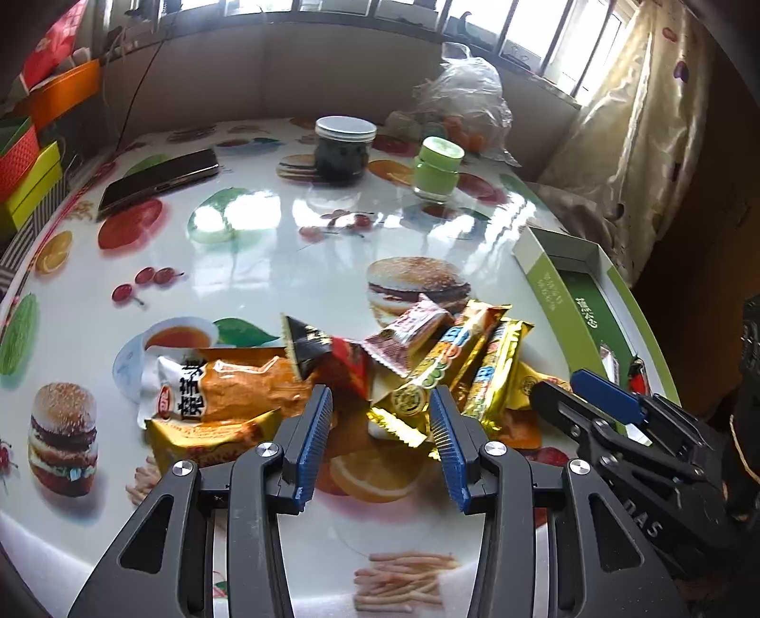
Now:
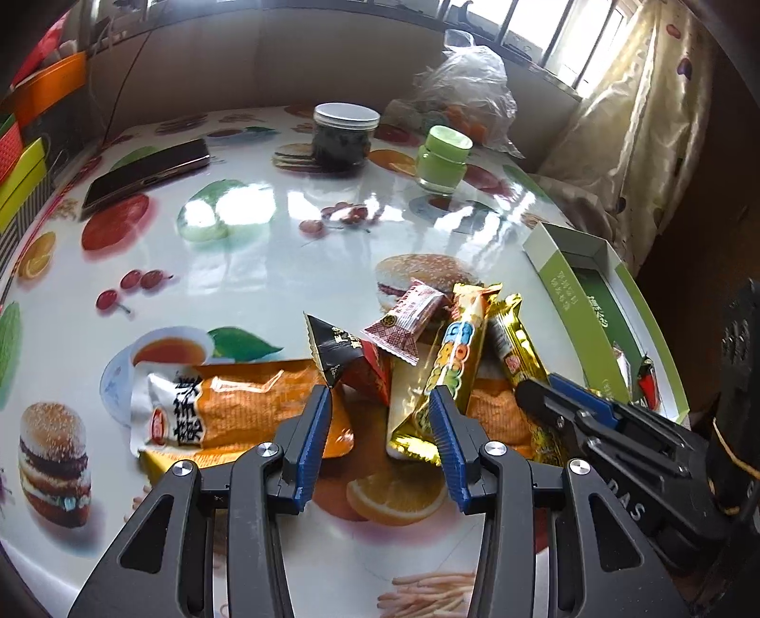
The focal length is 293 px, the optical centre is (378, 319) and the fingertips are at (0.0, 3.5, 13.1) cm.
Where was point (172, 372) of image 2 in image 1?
[180, 355]
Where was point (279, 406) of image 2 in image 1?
[272, 386]
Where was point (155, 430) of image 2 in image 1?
[161, 405]
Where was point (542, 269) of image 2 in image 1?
[529, 271]
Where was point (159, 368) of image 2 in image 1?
[168, 351]
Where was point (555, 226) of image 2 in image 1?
[544, 231]
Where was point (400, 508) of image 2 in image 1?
[380, 486]
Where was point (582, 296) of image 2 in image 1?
[567, 297]
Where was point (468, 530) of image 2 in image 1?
[445, 512]
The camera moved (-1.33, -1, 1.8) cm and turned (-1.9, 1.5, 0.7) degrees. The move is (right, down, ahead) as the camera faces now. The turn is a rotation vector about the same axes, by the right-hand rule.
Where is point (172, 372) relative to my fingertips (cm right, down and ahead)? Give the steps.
Match in image 1: (180, 355)
Lens distortion: too large to triangulate
Depth by eye ≈ 12.8 cm
Right of the camera ≈ -11.1 cm
Down from the camera ≈ 2.9 cm
From the fingertips = (right, down, depth) - fingertips = (-11.1, 2.9, 12.8) - (0.0, 3.5, 13.1) = (-11.1, -0.6, -0.3) cm
Would closing now pinch that exact spot? no
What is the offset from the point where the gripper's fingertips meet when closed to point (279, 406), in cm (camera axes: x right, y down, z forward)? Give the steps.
Match in image 1: (272, 386)
Lens distortion: small
Without the rotation = (272, 386) rotated by (1.9, -1.5, -0.7) degrees = (265, 378)
Shift in y = 378 - 406 = -28 px
Pixels from centre = 378 - 319 = 59 px
Depth = (focal length * move down - pixels from centre * move ahead) / shift = (293 * (-1) - 59 * 1.8) / (-28) = (-293 - 106.2) / (-28) = -399.2 / (-28) = 14.3 cm
Right of the camera ≈ -5.2 cm
Down from the camera ≈ 4.5 cm
From the fingertips = (right, down, depth) - fingertips = (-5.2, 4.5, 14.3) - (0.0, 3.5, 13.1) = (-5.2, 1.0, 1.2) cm
Would closing now pinch that exact spot? no
